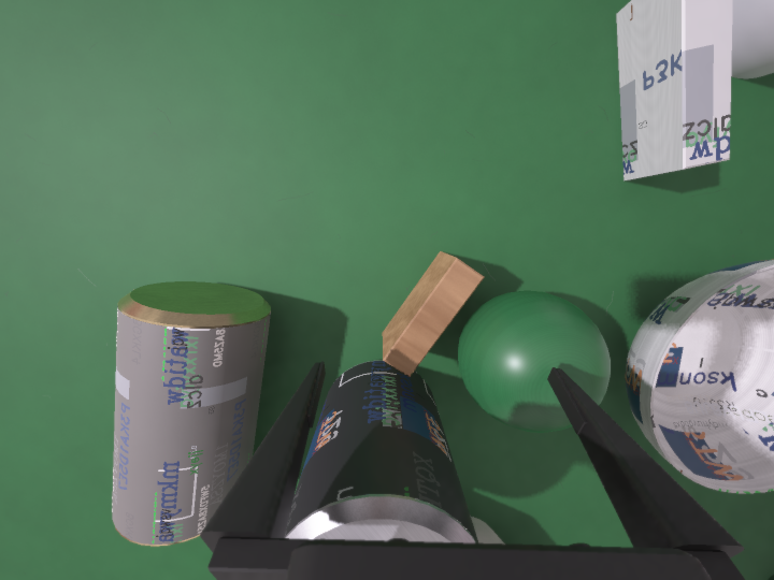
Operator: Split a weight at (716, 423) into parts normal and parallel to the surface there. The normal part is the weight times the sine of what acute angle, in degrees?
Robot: 49
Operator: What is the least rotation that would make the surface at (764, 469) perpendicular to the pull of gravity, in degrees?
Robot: 81
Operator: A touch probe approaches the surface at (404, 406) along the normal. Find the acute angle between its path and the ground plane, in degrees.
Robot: 0
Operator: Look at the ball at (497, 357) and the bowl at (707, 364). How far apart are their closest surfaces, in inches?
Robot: 1.0
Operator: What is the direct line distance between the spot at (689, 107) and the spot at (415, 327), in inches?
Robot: 6.3
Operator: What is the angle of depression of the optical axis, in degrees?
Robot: 79
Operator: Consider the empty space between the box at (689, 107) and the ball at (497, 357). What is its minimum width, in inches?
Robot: 3.1
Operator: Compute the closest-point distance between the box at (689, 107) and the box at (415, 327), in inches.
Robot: 4.2
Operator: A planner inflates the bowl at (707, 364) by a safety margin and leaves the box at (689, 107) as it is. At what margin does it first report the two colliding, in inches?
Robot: 2.1
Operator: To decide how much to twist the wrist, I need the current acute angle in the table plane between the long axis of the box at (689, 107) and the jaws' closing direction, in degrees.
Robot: 77
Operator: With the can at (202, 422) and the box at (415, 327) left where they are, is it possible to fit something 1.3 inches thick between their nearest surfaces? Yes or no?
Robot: Yes
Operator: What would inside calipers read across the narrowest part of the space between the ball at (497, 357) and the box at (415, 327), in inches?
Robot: 0.5
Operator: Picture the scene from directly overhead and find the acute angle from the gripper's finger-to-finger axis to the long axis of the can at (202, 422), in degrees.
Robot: 80
